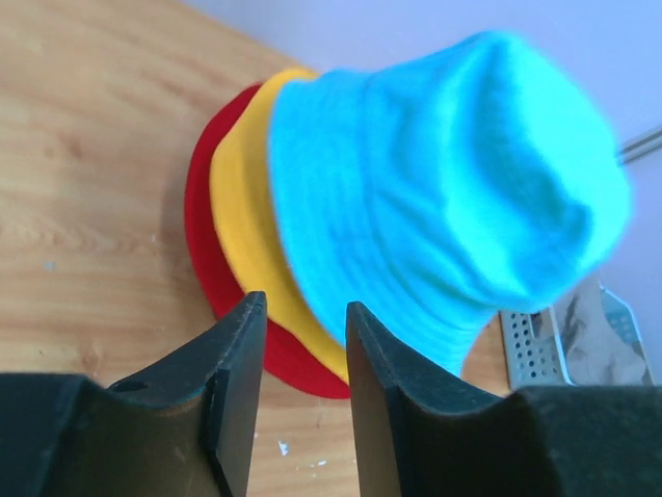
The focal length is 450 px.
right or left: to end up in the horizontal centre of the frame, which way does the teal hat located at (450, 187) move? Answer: left
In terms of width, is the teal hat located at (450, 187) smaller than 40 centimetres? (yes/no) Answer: yes
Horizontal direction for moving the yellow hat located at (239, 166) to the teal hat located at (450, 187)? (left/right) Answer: right
